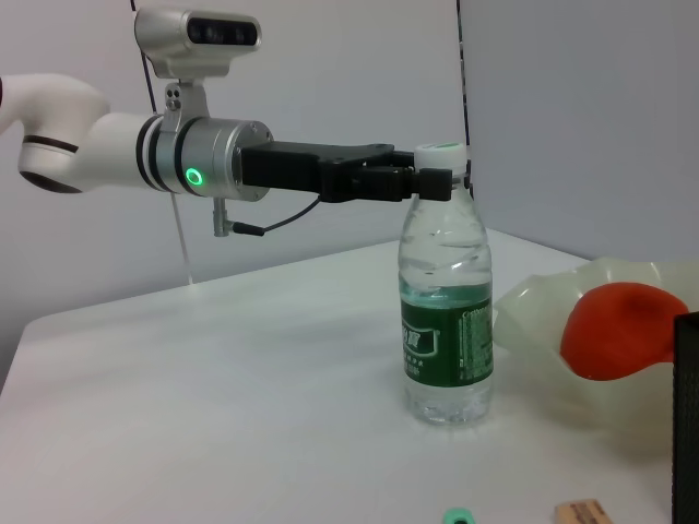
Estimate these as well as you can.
As the crow flies, the bottle seen at (443, 317) to the spot at pixel (262, 51) is 52.5 centimetres.
The depth at the bottle seen at (443, 317) is 41.1 centimetres.
The depth of the spot at pixel (428, 408) is 43.4 centimetres.
Measured from the camera, the spot at pixel (210, 405) is 50.6 centimetres away.
By my estimate, the spot at pixel (82, 278) is 81.4 centimetres from the camera.
The depth at the spot at pixel (262, 51) is 81.2 centimetres.
